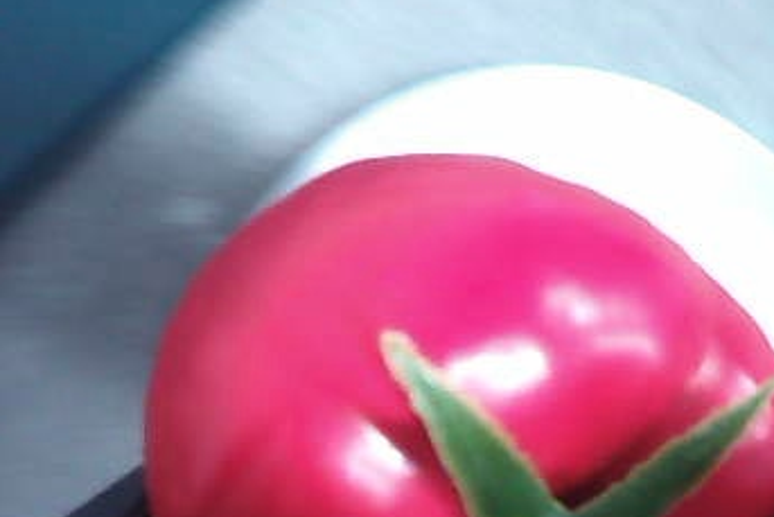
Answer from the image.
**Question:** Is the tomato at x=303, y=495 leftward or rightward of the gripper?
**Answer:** Left.

